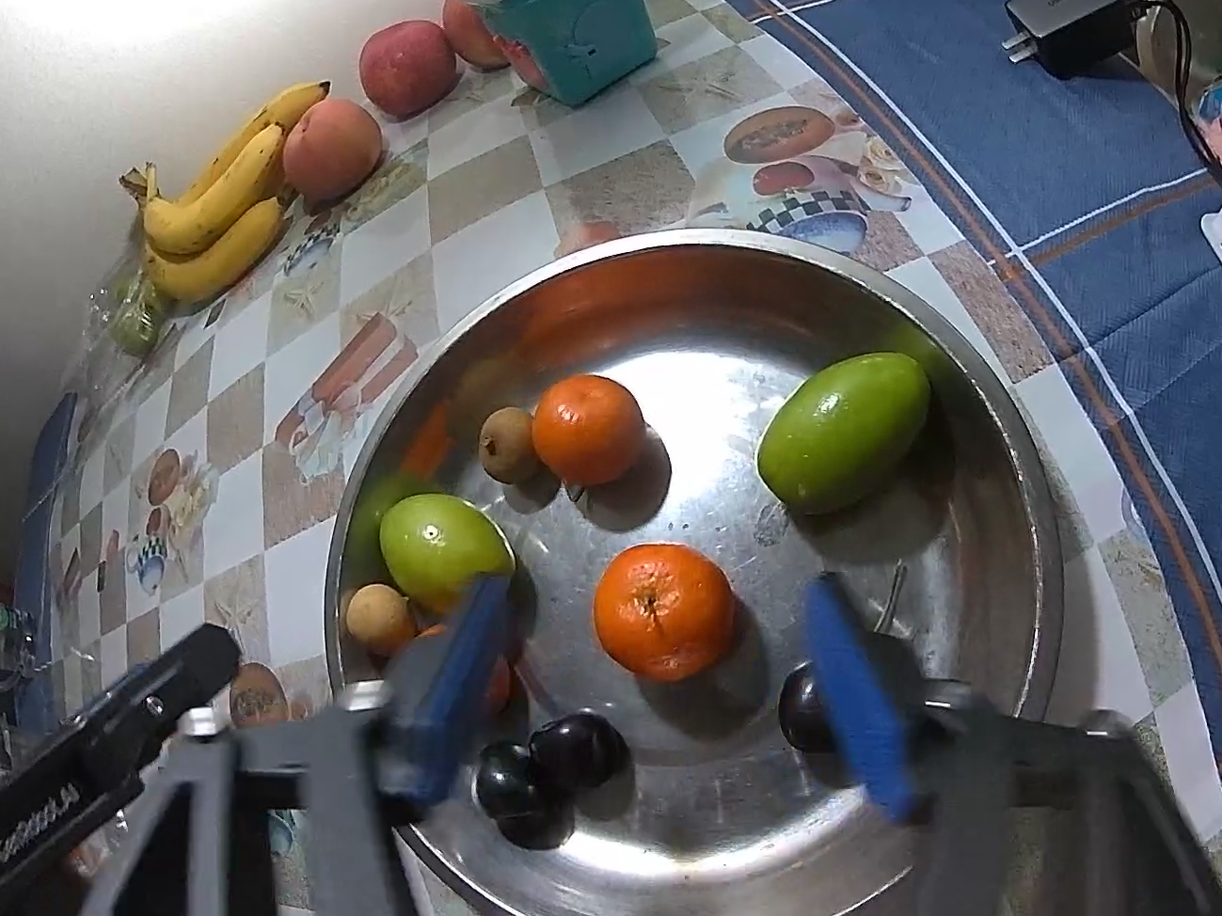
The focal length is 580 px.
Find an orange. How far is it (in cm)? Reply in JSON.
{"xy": [662, 605], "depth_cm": 14.7}
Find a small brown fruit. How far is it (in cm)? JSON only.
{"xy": [505, 444], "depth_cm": 19.7}
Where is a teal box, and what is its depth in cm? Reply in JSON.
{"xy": [573, 28], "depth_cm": 24.8}
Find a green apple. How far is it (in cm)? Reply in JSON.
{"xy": [437, 542], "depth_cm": 17.5}
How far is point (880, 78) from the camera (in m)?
0.240
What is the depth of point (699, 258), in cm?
19.1
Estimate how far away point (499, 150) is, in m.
0.296
